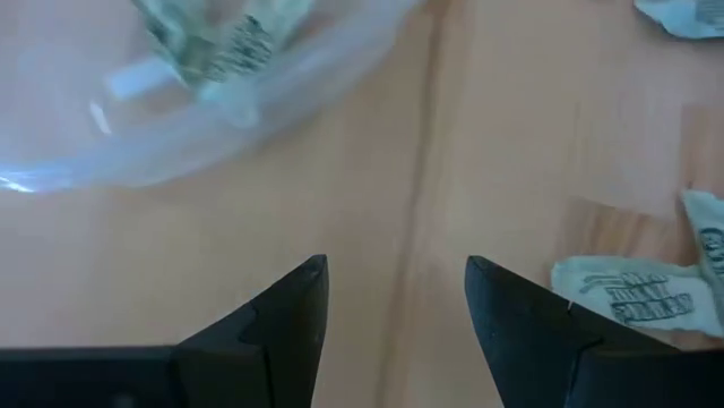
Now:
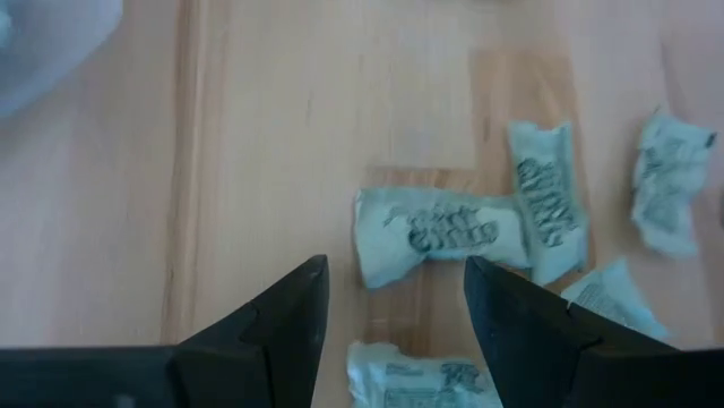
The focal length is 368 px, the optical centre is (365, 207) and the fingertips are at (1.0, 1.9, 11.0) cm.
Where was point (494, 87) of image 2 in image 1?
[703, 151]
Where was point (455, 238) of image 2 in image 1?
[652, 309]
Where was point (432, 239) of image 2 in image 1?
[632, 309]
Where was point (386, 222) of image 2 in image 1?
[583, 291]
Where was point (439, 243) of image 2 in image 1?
[639, 313]
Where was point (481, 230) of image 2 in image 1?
[675, 301]
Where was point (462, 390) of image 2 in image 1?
out of view
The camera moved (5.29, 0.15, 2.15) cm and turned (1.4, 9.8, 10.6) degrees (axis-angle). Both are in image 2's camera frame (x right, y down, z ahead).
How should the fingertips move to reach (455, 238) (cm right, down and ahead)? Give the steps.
In image 1: (652, 309)
Lens distortion: small
With the camera's turn undone = (652, 309) rotated by (-1.4, -9.8, -10.6) degrees = (576, 263)
Disparity in x = 576 - 455 = 121 px
Pixels from centre = 576 - 365 = 211 px
Depth = (focal length * move right - pixels from centre * move ahead) / disparity = (368 * 5.29 - 211 * 2.15) / 121 = (1946.72 - 453.65) / 121 = 1493.07 / 121 = 12.3 cm
Right of the camera = (x - centre x) * depth / focal length = (455 - 365) * 12.3 / 368 = 3.0 cm
Down from the camera = (y - centre y) * depth / focal length = (238 - 207) * 12.3 / 368 = 1.0 cm
Offset = (right, down, depth) - fingertips = (3.0, 1.0, 12.3) - (1.0, 1.9, 11.0) = (2.0, -0.9, 1.3) cm
If I closed now, would that point be between the fingertips? no
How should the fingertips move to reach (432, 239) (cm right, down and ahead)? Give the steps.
In image 1: (632, 309)
Lens distortion: small
With the camera's turn undone = (632, 309) rotated by (-1.4, -9.8, -10.6) degrees = (560, 267)
Disparity in x = 560 - 432 = 128 px
Pixels from centre = 560 - 365 = 195 px
Depth = (focal length * move right - pixels from centre * move ahead) / disparity = (368 * 5.29 - 195 * 2.15) / 128 = (1946.72 - 419.25) / 128 = 1527.47 / 128 = 11.9 cm
Right of the camera = (x - centre x) * depth / focal length = (432 - 365) * 11.9 / 368 = 2.2 cm
Down from the camera = (y - centre y) * depth / focal length = (239 - 207) * 11.9 / 368 = 1.0 cm
Offset = (right, down, depth) - fingertips = (2.2, 1.0, 11.9) - (1.0, 1.9, 11.0) = (1.2, -0.9, 0.9) cm
If I closed now, would that point be between the fingertips? maybe
